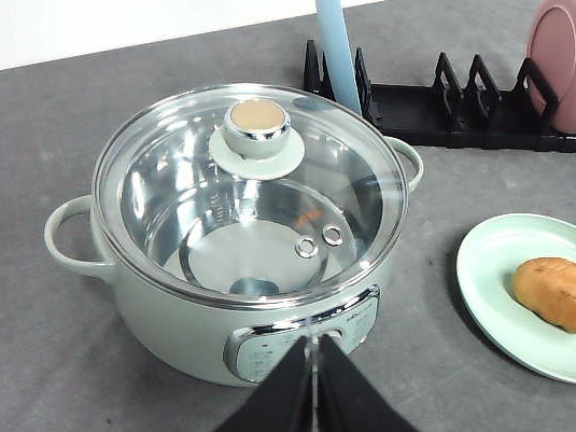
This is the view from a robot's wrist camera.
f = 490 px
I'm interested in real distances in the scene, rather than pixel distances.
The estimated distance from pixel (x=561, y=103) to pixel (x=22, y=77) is 72.0cm.
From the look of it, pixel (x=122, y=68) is 73.5cm from the camera.
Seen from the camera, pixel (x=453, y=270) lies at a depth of 51.6cm.
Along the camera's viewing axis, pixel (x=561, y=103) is 61.0cm out.
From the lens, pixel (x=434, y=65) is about 80.6cm away.
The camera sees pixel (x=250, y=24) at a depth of 85.8cm.
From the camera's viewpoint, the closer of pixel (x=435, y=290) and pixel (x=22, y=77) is pixel (x=435, y=290).
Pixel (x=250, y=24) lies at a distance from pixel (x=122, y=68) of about 24.3cm.
